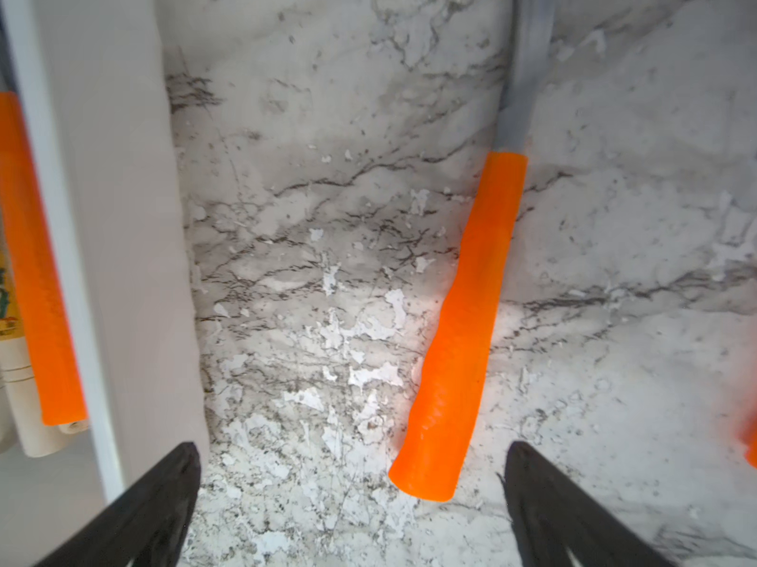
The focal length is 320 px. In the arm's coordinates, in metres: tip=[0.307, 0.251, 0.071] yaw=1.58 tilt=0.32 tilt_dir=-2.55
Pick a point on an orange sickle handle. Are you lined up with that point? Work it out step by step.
Orange sickle handle: pixel (425, 469)
Going straight down, the gripper lands at: (369, 364)
Gap right in the picture ≈ 0.028 m
Gap up in the picture ≈ -0.037 m
Picture right, in the arm's axes = (cos(yaw), sin(yaw)) = (cos(1.58), sin(1.58)) = (-0.009, 1.000)
Picture up, in the arm's axes = (-sin(yaw), cos(yaw)) = (-1.000, -0.009)
Move = gap right × picture right + gap up × picture up = 0.028 × (-0.009, 1.000) + (-0.037) × (-1.000, -0.009) = (0.037, 0.028) m
Goal = tip + move = (0.307, 0.251) + (0.037, 0.028) = (0.344, 0.279) m
Length of the move = √(0.037² + 0.028²) = 0.046 m
Lined up (within 0.02 m)? 0.046 ≥ 0.02, so no
